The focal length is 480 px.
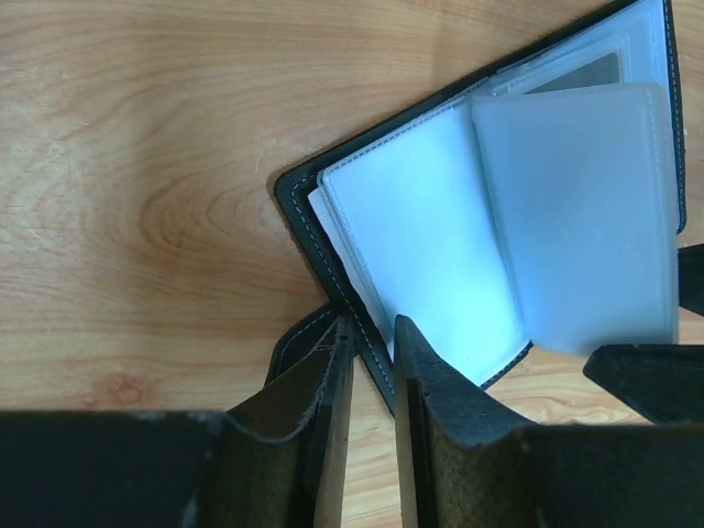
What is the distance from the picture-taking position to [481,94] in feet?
0.469

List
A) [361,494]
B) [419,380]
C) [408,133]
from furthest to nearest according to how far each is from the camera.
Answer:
[361,494] → [408,133] → [419,380]

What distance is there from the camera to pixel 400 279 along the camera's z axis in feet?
0.478

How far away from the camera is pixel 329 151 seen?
134 millimetres

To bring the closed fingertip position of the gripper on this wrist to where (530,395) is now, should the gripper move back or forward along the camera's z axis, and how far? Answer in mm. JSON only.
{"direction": "forward", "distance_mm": 48}

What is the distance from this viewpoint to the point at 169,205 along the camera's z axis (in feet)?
0.407

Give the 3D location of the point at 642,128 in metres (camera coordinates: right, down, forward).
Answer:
(0.069, -0.032, 0.109)

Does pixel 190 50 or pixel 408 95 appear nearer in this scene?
pixel 190 50

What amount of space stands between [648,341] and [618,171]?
0.185 ft

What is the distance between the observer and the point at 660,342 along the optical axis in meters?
0.137

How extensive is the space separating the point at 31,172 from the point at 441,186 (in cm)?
10.6

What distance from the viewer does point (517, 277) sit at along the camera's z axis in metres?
0.160

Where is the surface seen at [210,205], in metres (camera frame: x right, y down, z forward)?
(-0.037, -0.016, 0.128)

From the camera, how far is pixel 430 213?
0.145 meters

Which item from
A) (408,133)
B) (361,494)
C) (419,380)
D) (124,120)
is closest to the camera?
(419,380)

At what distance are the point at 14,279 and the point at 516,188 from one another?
13.5cm

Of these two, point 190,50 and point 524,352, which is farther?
point 524,352

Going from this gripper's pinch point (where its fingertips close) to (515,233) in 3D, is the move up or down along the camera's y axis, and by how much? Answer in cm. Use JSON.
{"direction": "up", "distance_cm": 2.9}

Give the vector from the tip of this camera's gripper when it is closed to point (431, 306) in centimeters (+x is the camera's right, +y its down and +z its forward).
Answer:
(1.9, -0.5, 0.3)

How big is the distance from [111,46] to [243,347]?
8.3 centimetres

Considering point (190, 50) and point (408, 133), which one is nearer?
point (190, 50)

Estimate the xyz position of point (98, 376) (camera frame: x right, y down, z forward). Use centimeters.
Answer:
(-6.7, 3.0, 12.8)

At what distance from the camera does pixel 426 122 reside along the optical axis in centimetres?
14.0

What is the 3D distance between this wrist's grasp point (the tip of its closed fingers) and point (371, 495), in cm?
7.3

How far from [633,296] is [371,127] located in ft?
0.298

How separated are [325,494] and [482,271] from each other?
0.356ft

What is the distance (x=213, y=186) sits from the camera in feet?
0.417
